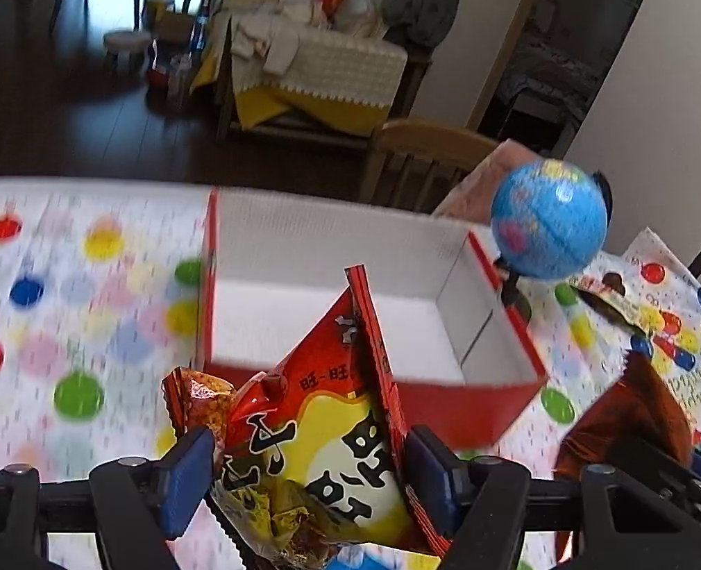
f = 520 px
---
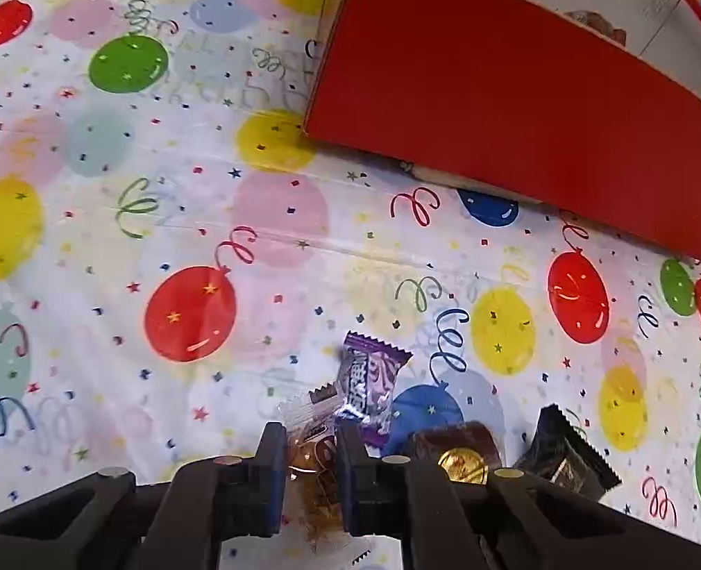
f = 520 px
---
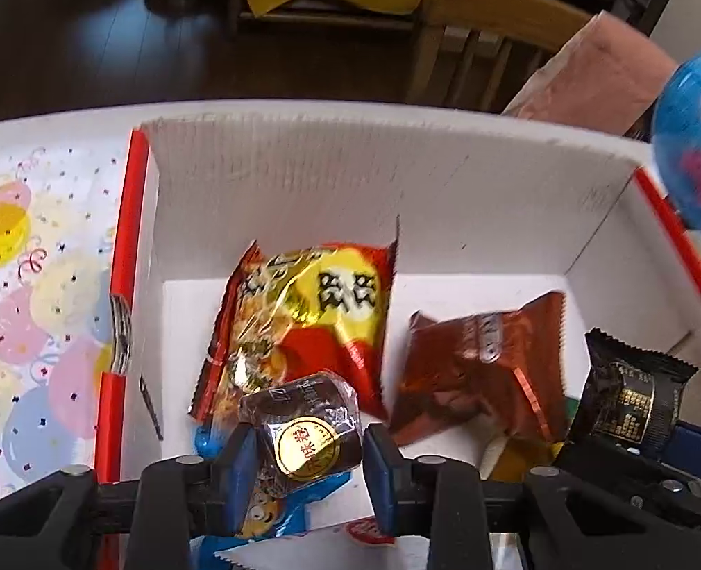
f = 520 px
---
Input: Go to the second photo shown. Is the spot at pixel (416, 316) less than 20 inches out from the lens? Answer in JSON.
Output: {"result": true}
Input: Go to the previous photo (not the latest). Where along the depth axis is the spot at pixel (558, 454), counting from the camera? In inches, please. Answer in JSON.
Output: {"result_in": 7.7}
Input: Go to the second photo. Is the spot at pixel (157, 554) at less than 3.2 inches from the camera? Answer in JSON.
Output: {"result": true}
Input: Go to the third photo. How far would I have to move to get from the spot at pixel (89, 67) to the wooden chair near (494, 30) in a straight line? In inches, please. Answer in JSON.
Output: {"result_in": 59.2}
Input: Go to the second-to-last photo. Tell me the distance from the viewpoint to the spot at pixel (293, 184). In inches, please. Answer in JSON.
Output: {"result_in": 9.5}
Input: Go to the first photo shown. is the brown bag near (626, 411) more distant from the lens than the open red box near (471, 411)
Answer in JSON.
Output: {"result": false}
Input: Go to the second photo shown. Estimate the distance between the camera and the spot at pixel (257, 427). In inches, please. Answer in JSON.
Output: {"result_in": 7.5}
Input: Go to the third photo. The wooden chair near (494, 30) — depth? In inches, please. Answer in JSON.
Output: {"result_in": 25.6}
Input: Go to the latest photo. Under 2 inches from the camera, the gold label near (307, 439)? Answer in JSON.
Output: {"result": false}
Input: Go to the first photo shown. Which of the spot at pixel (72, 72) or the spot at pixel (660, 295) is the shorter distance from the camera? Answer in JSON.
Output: {"result": "spot at pixel (660, 295)"}
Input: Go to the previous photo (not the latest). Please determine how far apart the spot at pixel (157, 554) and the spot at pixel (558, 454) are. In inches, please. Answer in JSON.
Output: {"result_in": 6.9}
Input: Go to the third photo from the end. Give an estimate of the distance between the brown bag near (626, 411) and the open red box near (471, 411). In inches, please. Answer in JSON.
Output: {"result_in": 9.2}
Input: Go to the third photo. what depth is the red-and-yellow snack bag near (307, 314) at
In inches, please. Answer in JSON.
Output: {"result_in": 8.6}
